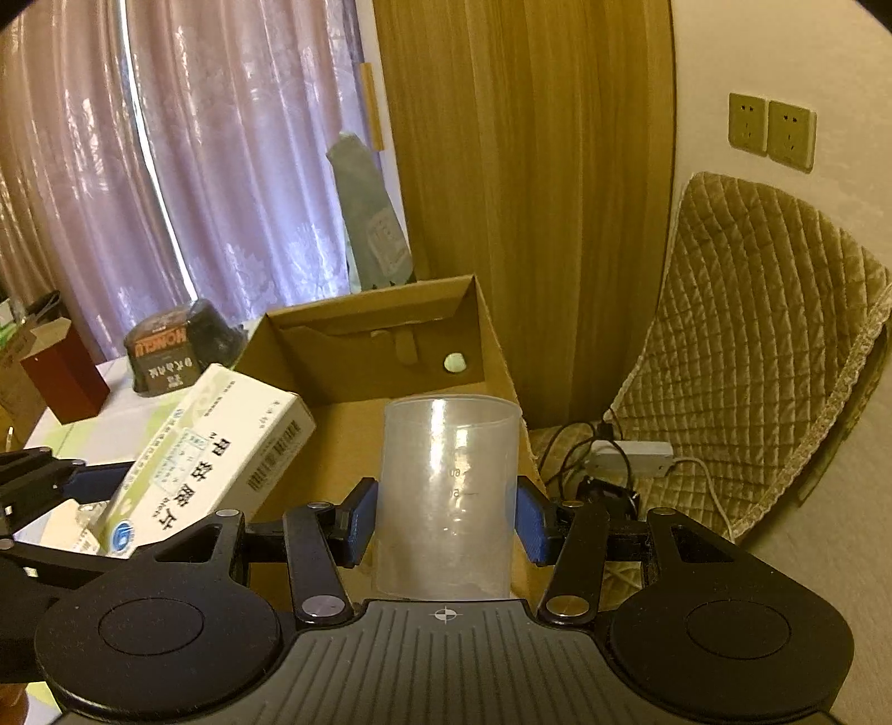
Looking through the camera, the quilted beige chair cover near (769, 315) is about 0.421 m away.
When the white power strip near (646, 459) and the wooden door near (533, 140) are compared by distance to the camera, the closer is the wooden door.
